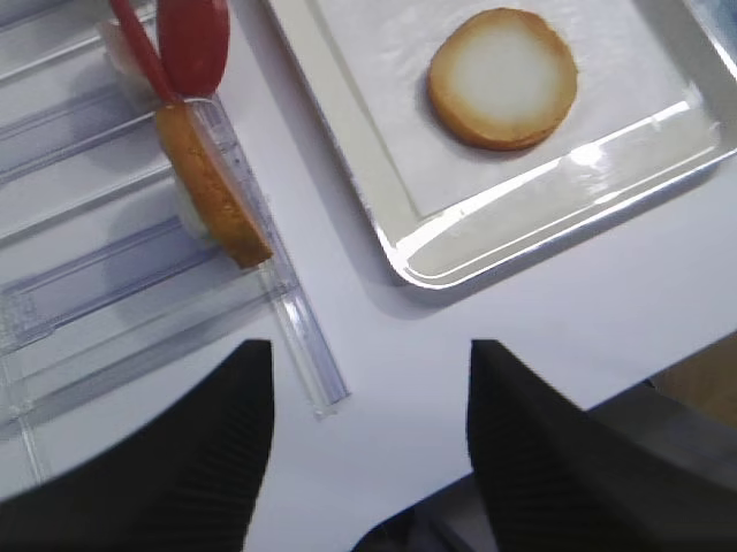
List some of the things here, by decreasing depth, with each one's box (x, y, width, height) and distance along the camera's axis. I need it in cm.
metal tray: [267, 0, 470, 290]; 37.9 cm
round brown pastry: [428, 8, 150, 143]; 36.6 cm
red spatula: [157, 0, 72, 97]; 33.0 cm
round brown pastry: [155, 102, 117, 166]; 26.3 cm

